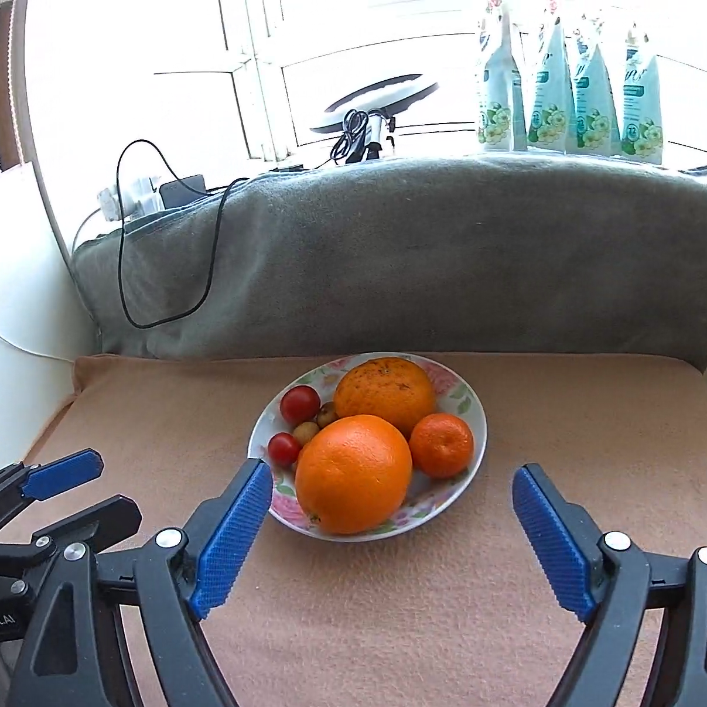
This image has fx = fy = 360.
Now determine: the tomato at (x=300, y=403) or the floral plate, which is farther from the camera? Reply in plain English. In this photo, of the tomato at (x=300, y=403) and the floral plate, the more distant one is the tomato.
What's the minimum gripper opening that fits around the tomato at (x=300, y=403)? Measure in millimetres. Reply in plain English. The tomato at (x=300, y=403) is approximately 35 mm in width.
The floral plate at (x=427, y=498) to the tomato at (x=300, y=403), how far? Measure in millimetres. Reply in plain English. The vector from the floral plate at (x=427, y=498) to the tomato at (x=300, y=403) has a length of 126 mm.
